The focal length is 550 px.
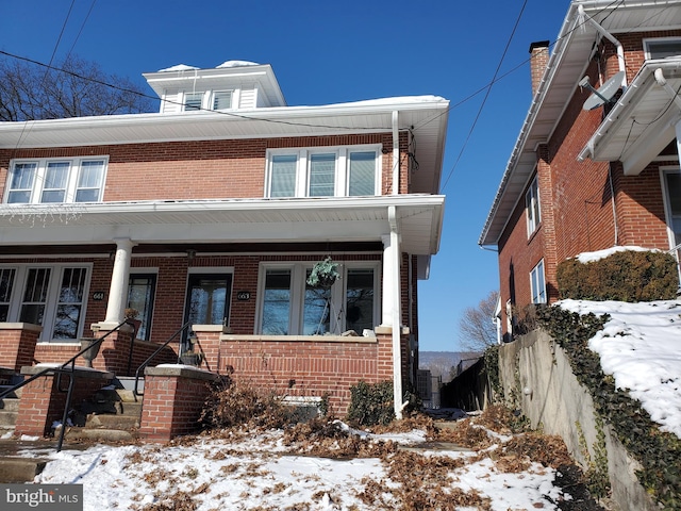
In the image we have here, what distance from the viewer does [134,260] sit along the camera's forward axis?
1267 centimetres

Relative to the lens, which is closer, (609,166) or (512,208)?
(609,166)

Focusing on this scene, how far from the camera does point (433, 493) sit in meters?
4.75

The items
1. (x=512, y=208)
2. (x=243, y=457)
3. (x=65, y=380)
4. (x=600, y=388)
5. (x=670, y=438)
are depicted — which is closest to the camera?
(x=670, y=438)

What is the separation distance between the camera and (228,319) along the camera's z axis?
12047 millimetres

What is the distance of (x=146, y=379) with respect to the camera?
278 inches

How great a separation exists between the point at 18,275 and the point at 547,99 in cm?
1263

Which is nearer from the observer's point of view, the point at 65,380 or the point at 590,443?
the point at 590,443

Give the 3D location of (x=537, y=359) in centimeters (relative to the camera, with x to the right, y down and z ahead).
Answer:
(253, 133, 700)

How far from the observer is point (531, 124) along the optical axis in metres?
12.2

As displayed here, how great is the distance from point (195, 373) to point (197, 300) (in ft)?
16.8

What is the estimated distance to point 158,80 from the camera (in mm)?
16594

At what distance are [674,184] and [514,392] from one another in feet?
13.7

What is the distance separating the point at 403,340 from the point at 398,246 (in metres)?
1.66

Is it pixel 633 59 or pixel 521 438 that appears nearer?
pixel 521 438

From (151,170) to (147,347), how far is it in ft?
13.1

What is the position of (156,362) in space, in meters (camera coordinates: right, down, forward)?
(-3.77, 2.20, 11.23)

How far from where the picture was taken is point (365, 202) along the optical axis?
9547mm

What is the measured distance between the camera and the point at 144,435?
6.85 metres

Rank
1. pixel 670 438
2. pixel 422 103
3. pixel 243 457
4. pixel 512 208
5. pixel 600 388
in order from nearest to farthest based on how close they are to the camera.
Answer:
pixel 670 438
pixel 600 388
pixel 243 457
pixel 422 103
pixel 512 208

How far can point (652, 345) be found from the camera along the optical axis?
513 centimetres

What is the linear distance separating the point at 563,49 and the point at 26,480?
10116 mm

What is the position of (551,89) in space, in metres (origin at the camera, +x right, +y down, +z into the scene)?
(4.22, -3.30, 10.91)
